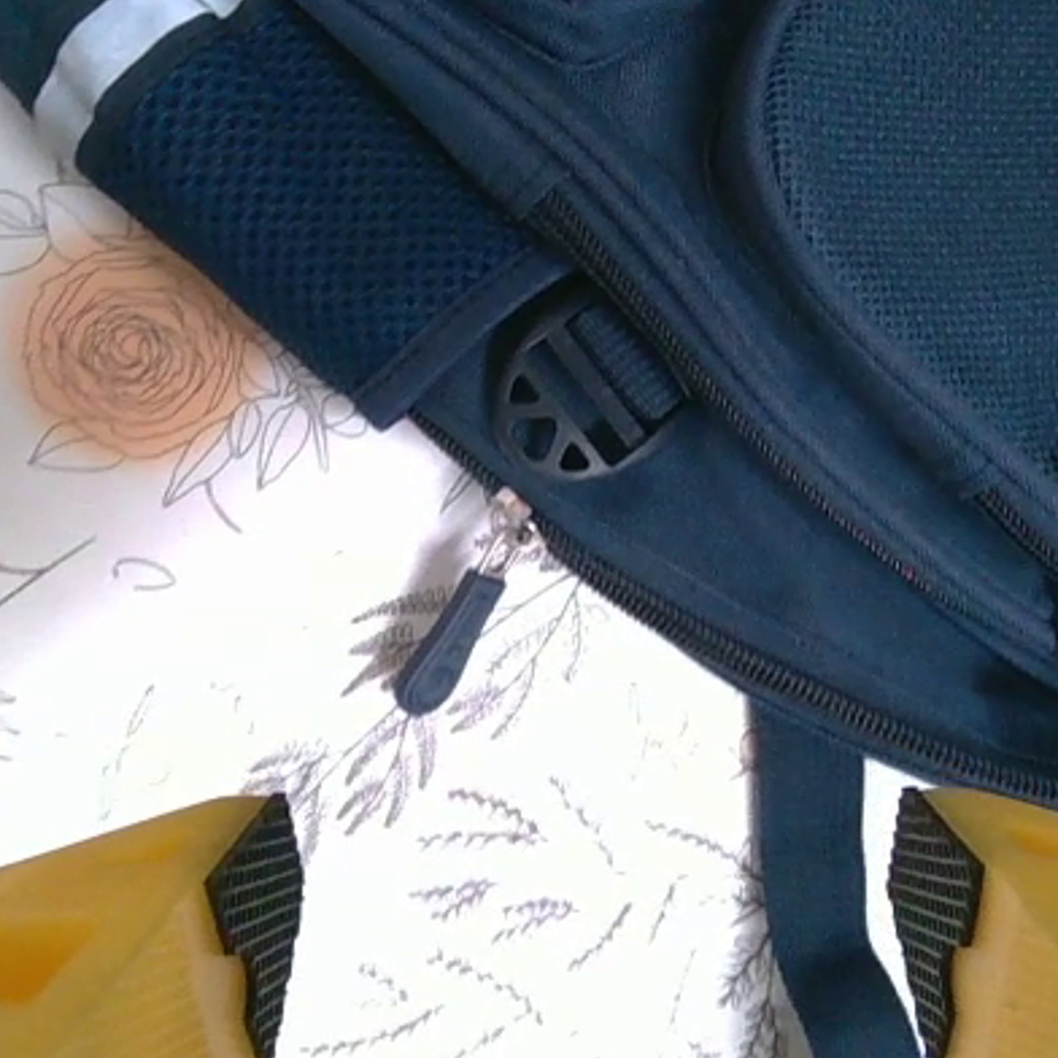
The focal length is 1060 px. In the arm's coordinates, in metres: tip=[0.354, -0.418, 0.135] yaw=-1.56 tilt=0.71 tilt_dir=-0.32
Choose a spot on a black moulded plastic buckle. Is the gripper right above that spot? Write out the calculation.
Black moulded plastic buckle: at (576, 390)
Spot straight below the gripper: (437, 758)
Offset right in the image ≈ 0.019 m
Offset up in the image ≈ 0.065 m
Image right, in the arm's axes = (cos(yaw), sin(yaw)) = (cos(-1.56), sin(-1.56)) = (0.011, -1.000)
Image up, in the arm's axes = (-sin(yaw), cos(yaw)) = (1.000, 0.011)
Move = offset right · image right + offset up · image up = 0.019 · (0.011, -1.000) + 0.065 · (1.000, 0.011) = (0.065, -0.018) m
New position = tip + move = (0.354, -0.418) + (0.065, -0.018) = (0.419, -0.436) m
Length of the move = √(0.065² + (-0.018)²) = 0.067 m
Lined up (within 0.02 m)? 0.067 ≥ 0.02, so no
